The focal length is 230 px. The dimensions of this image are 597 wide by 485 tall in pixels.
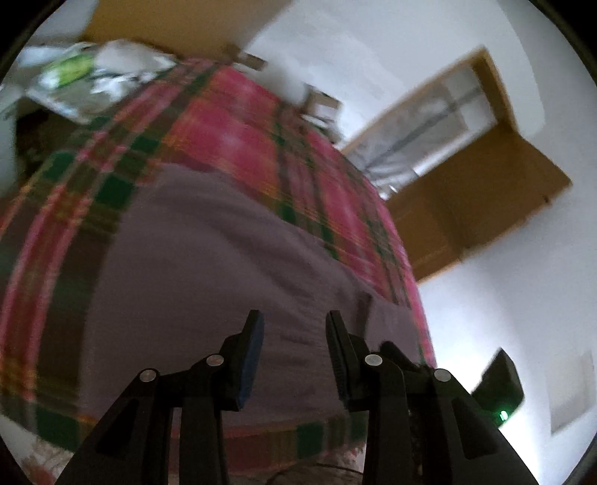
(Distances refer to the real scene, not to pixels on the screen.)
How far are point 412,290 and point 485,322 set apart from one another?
3.703ft

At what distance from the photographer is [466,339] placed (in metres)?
1.160

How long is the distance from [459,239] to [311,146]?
1314 mm

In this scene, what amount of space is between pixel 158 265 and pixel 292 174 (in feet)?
0.971

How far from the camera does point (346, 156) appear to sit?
1.813 meters

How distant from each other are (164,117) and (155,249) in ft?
0.688

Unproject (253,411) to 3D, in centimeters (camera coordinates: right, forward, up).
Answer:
(-3.3, 14.2, -11.7)

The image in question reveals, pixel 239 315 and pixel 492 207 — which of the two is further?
pixel 492 207

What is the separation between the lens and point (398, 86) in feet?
3.522

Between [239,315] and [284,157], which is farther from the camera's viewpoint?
[284,157]

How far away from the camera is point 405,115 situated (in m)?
1.454

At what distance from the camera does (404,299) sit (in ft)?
1.554

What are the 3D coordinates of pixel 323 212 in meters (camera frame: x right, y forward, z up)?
(0.044, 0.390, 0.073)

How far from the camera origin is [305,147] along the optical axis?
1.620ft

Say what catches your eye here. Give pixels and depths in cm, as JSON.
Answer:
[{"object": "doorway", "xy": [440, 123], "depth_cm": 145.5}, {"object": "purple-grey garment", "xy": [209, 261], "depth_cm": 16.7}]

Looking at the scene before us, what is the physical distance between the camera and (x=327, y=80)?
3.621 feet

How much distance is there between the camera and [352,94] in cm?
116.3

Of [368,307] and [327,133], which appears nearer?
[368,307]
